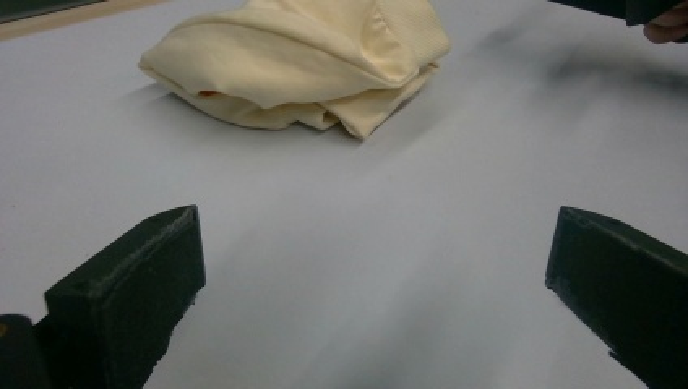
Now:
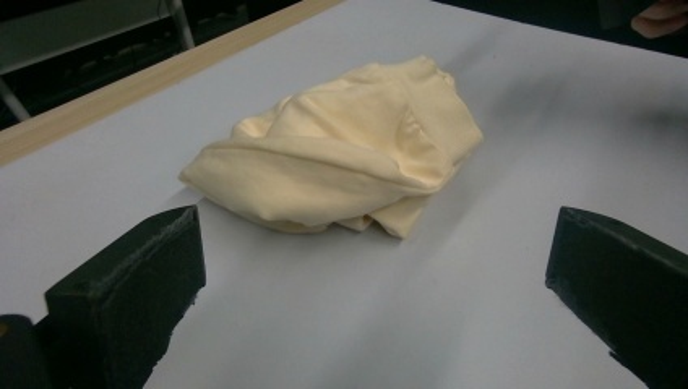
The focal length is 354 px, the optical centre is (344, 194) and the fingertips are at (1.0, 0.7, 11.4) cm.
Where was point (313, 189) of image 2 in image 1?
[270, 64]
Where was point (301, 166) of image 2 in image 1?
[259, 38]
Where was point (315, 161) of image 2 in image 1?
[274, 32]
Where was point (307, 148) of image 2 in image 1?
[267, 17]
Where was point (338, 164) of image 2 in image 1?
[296, 37]
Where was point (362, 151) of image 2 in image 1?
[323, 28]
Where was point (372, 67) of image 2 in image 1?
out of view
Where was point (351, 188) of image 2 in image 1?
[309, 67]
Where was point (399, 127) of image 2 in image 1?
[366, 23]
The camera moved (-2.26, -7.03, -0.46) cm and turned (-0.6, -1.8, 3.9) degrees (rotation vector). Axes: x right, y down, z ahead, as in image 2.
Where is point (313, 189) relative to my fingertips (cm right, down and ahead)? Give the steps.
Same point in image 1: (270, 64)
Lens distortion: small
With the camera's turn undone = (270, 64) rotated by (0.6, 1.8, -3.9) degrees = (273, 66)
Shift in y = 66 - 189 = -123 px
Pixels from centre = 66 - 194 = -128 px
Depth = (focal length × move down - pixels from centre × move ahead) / shift = (354 × (-7.03) - (-128) × (-0.46)) / (-123) = (-2488.62 - 58.88) / (-123) = -2547.5 / (-123) = 20.7 cm
Right of the camera = (x - centre x) × depth / focal length = (313 - 344) × 20.7 / 354 = -1.8 cm
Down from the camera = (y - centre y) × depth / focal length = (189 - 194) × 20.7 / 354 = -0.3 cm
From the fingertips = (right, down, depth) - fingertips = (-1.8, -0.3, 20.7) - (1.0, 0.7, 11.4) = (-2.8, -1.0, 9.3) cm
Between the fingers? no
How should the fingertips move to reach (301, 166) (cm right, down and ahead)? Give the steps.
Same point in image 1: (259, 38)
Lens distortion: small
With the camera's turn undone = (259, 38) rotated by (0.6, 1.8, -3.9) degrees = (260, 41)
Shift in y = 41 - 166 = -125 px
Pixels from centre = 41 - 194 = -153 px
Depth = (focal length × move down - pixels from centre × move ahead) / shift = (354 × (-7.03) - (-153) × (-0.46)) / (-125) = (-2488.62 - 70.38) / (-125) = -2559 / (-125) = 20.5 cm
Right of the camera = (x - centre x) × depth / focal length = (301 - 344) × 20.5 / 354 = -2.5 cm
Down from the camera = (y - centre y) × depth / focal length = (166 - 194) × 20.5 / 354 = -1.6 cm
From the fingertips = (right, down, depth) - fingertips = (-2.5, -1.6, 20.5) - (1.0, 0.7, 11.4) = (-3.5, -2.3, 9.1) cm
Between the fingers? no
